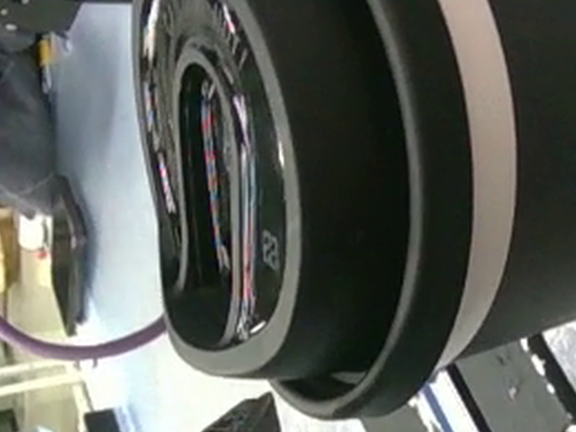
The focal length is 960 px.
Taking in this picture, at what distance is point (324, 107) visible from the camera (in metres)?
0.123

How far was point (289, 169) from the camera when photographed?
0.404 ft

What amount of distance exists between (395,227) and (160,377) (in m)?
0.565

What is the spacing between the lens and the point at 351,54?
0.125 metres

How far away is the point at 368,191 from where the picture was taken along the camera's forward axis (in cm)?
12.6

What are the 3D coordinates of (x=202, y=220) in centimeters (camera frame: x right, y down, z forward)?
(-1.3, 0.1, 16.4)

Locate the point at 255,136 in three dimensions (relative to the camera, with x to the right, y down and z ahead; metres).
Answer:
(-0.004, -0.011, 0.134)

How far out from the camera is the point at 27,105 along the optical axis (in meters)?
0.865

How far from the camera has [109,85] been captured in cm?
70.6

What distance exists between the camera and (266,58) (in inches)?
4.89

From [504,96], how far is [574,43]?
0.017 metres

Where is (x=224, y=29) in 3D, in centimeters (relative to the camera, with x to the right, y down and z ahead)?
(-0.8, -2.5, 13.8)

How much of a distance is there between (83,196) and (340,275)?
709mm

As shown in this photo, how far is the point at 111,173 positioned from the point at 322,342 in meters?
0.613

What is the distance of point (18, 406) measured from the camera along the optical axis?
5.189 m

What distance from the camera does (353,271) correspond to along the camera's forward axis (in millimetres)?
128
